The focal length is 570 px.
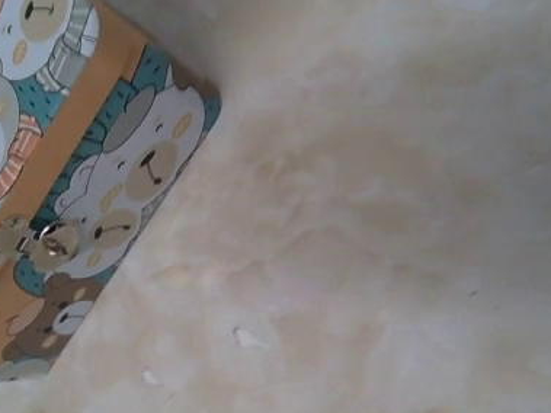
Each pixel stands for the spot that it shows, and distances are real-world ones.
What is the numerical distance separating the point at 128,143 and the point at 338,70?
85mm

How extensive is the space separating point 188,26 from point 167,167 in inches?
2.76

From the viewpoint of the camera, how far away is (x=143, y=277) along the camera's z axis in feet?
0.833

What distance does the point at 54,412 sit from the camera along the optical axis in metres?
0.267

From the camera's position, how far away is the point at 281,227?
224mm

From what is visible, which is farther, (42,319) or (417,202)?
(42,319)

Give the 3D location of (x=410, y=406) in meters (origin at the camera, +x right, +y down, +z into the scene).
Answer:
(0.045, 0.067, 0.185)

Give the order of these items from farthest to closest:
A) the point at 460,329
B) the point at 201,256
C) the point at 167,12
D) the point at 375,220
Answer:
the point at 167,12, the point at 201,256, the point at 375,220, the point at 460,329

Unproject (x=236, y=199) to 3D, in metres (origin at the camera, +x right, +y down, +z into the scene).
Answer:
(-0.016, -0.002, 0.237)

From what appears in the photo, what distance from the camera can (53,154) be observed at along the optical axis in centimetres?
20.0

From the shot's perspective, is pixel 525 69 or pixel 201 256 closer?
pixel 525 69

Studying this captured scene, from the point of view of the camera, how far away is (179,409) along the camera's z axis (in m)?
0.231

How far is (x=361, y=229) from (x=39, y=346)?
0.157 m

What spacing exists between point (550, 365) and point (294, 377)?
0.088m

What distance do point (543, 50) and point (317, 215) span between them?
9.4cm

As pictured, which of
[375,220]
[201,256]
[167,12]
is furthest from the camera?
[167,12]

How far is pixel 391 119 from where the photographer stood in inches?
8.23

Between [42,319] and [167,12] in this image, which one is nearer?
[42,319]

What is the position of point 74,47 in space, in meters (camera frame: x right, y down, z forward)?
(-0.065, -0.052, 0.191)

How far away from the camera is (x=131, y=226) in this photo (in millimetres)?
252

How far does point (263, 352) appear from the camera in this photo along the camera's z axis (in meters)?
0.217

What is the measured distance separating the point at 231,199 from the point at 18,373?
130mm

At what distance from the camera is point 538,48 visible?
0.188 metres
